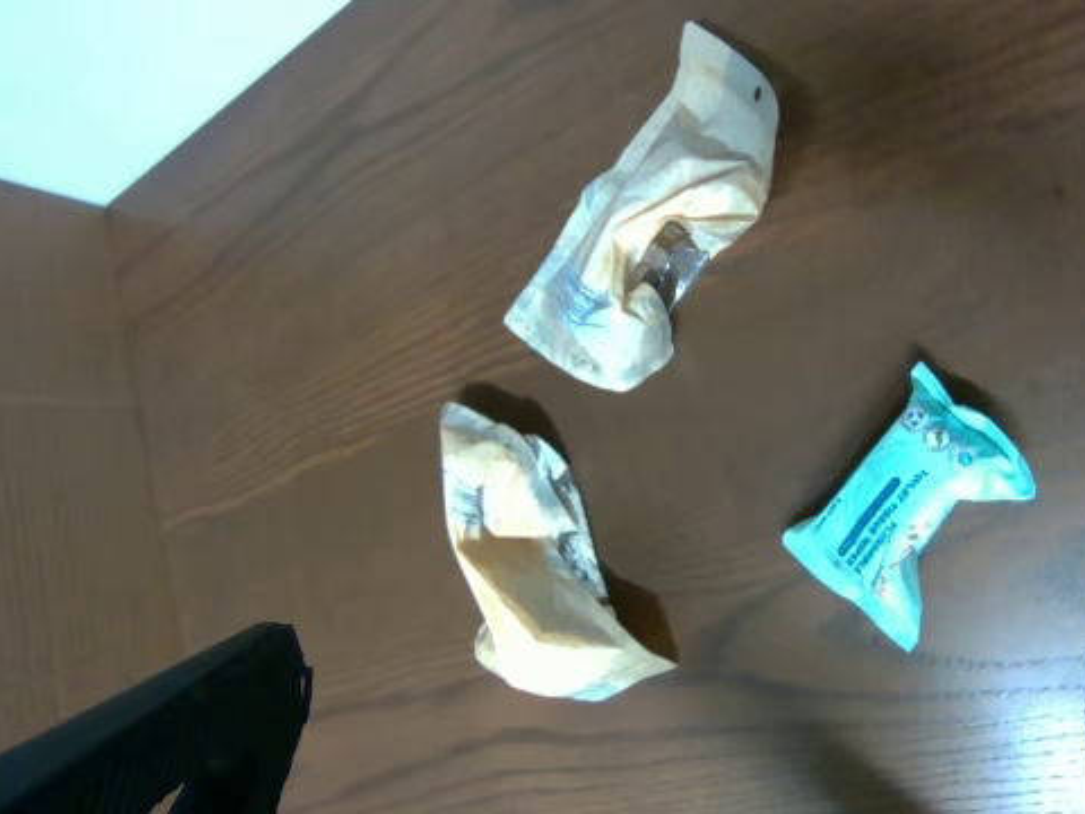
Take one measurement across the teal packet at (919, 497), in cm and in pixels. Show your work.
Real size ≈ 11.4 cm
Opposite edges: (842, 596), (987, 413)
Size in pixels = √((987 - 842)² + (596 - 413)²) = 233 px
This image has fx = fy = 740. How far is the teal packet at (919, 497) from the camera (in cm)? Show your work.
Depth = focal length · real size / size in pixels = 740 · 11.4 / 233 = 36.2 cm
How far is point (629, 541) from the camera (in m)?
0.468
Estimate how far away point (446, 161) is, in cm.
54.7
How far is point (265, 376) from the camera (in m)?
0.628
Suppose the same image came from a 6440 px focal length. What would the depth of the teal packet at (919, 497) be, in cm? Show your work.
Depth = focal length · real size / size in pixels = 6440 · 11.4 / 233 = 315.1 cm
